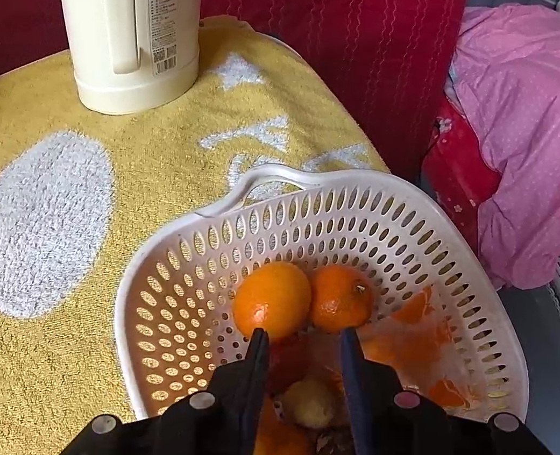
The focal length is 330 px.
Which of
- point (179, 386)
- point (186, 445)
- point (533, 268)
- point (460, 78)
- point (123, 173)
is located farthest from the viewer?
point (460, 78)

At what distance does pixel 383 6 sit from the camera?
27.29 inches

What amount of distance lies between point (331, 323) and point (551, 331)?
1.007 meters

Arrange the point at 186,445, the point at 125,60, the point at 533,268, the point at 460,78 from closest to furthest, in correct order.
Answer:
the point at 186,445, the point at 125,60, the point at 533,268, the point at 460,78

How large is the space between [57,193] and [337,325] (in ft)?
0.700

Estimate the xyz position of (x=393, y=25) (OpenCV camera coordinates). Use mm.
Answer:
(293, -555, 738)

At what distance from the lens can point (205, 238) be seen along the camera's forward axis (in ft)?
0.475

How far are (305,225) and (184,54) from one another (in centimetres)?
19.8

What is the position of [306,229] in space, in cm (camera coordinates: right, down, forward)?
(1.4, 0.1, 17.6)

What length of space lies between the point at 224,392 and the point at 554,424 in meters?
1.213

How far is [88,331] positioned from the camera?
16.5cm

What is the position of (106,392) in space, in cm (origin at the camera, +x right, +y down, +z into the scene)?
(-9.9, 8.9, 15.0)

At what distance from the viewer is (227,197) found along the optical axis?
14.3 cm

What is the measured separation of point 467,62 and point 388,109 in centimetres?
39.0

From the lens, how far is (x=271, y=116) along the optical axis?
0.278 m

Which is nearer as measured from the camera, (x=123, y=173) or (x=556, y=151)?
(x=123, y=173)

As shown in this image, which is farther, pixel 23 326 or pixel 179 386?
pixel 23 326

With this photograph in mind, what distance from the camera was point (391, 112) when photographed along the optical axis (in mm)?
939

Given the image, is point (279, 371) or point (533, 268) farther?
point (533, 268)

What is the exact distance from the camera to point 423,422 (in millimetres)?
63

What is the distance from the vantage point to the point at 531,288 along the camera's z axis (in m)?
0.745

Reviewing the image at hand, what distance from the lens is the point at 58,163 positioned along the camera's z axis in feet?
0.721
